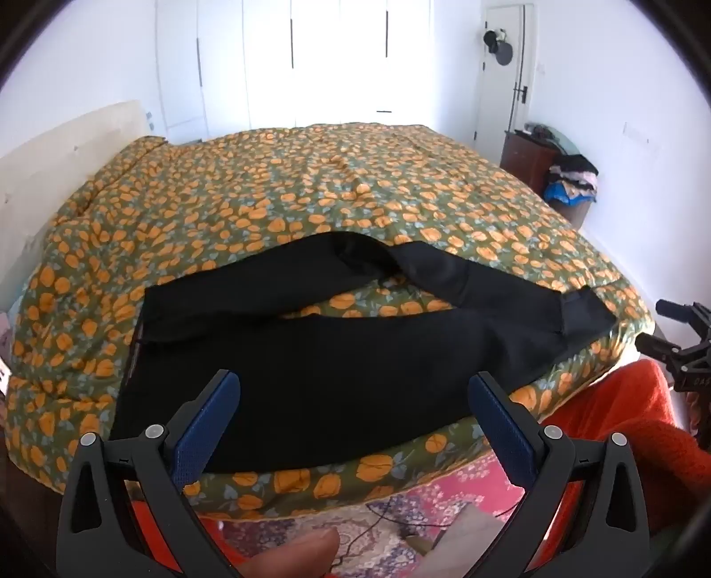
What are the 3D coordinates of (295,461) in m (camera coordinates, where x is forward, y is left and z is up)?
(0.280, 0.067, -0.200)

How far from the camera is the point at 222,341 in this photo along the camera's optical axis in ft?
1.269

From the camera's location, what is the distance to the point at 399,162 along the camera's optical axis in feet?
3.221

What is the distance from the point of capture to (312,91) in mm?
1849

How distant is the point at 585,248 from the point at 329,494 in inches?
35.17

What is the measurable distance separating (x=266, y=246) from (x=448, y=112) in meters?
2.902

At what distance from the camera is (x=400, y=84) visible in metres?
2.026

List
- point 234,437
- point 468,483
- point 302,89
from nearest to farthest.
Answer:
point 234,437 → point 468,483 → point 302,89

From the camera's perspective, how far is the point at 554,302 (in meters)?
0.432

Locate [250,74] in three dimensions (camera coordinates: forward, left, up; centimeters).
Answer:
(157.2, 81.6, 177.6)

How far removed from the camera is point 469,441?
27.7 centimetres

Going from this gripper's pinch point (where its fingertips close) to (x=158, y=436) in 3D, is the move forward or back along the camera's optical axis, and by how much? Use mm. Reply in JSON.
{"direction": "back", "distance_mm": 71}

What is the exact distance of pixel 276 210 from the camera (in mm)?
698

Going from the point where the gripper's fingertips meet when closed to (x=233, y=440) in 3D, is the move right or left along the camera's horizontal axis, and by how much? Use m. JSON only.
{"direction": "left", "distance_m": 0.148}

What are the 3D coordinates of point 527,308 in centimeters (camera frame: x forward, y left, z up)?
(42.8, -32.1, -2.6)

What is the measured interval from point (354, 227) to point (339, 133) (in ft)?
3.317

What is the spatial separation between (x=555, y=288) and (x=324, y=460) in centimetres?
55.7

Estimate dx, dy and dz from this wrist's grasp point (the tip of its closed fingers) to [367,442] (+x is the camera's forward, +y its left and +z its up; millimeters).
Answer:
(164, -19, -142)

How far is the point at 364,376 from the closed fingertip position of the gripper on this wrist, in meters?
0.234

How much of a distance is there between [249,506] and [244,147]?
4.938 ft

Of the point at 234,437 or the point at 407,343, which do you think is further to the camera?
the point at 407,343

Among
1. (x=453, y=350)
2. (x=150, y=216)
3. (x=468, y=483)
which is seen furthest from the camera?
(x=150, y=216)

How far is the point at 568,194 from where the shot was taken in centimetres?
142.6

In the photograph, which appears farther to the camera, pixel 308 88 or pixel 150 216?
pixel 308 88

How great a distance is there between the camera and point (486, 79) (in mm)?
2119

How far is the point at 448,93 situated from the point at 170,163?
2.719m

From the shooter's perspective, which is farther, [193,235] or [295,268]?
[193,235]
